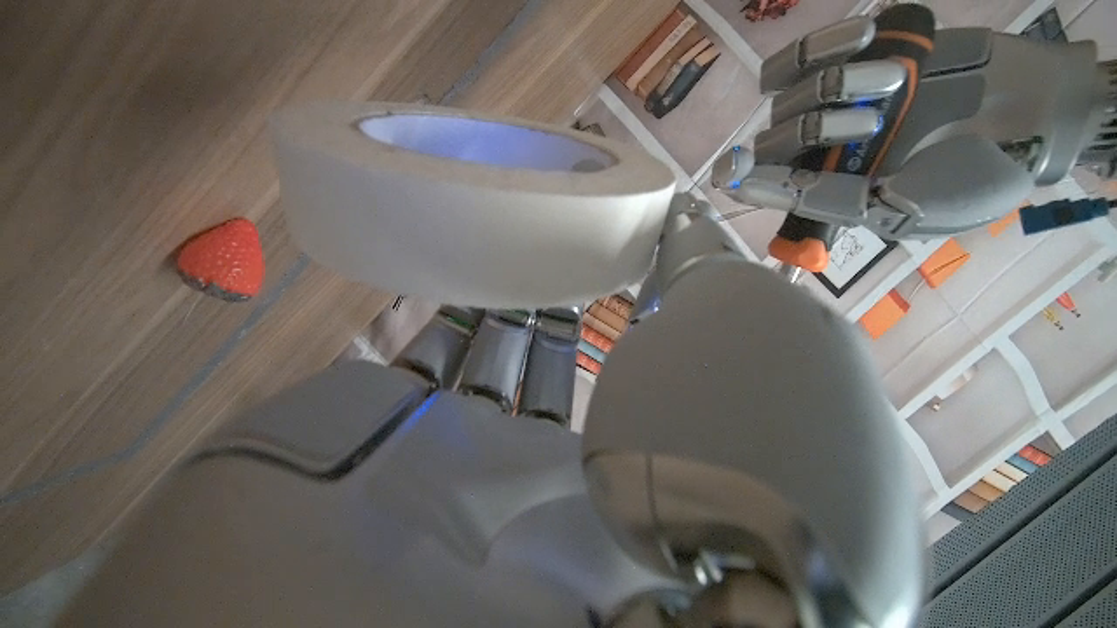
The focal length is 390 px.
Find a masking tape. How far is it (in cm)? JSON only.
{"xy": [473, 194], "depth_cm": 7.4}
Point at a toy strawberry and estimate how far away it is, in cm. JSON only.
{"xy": [220, 260], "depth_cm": 23.4}
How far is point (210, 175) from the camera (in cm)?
21.5
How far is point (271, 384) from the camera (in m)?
0.500
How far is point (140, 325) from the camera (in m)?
0.260
